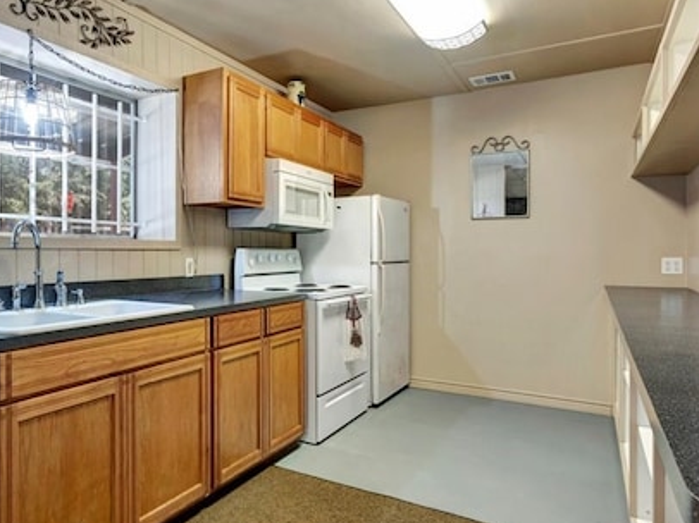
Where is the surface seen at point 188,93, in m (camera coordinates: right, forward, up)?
(-0.94, 2.83, 0.97)

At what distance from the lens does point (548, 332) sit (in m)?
3.95

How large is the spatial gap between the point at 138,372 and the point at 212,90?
168 cm

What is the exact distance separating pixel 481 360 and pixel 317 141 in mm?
2069

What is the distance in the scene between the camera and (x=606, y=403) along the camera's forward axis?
3.81 m

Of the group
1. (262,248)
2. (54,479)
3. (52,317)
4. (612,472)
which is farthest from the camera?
(262,248)

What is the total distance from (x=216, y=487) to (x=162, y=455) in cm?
41

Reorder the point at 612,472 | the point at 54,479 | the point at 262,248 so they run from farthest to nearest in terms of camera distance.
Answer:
the point at 262,248
the point at 612,472
the point at 54,479

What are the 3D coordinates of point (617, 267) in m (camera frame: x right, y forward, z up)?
(1.78, 3.79, -0.03)

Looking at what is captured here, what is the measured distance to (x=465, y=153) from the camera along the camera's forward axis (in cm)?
412

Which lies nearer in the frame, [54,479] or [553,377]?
[54,479]

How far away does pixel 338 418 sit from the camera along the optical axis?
3.21m

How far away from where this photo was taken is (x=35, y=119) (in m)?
1.91

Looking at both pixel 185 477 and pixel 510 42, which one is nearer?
pixel 185 477

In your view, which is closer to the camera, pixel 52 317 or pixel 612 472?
pixel 52 317

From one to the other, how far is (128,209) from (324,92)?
1923 mm

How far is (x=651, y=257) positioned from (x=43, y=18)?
384 cm

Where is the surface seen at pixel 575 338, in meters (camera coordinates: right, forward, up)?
(1.54, 3.88, -0.53)

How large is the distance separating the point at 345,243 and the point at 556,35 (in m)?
1.81

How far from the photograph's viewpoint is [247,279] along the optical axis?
10.7 feet

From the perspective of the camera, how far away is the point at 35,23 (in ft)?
6.55

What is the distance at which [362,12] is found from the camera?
267 centimetres

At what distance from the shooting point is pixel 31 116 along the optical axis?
189 centimetres
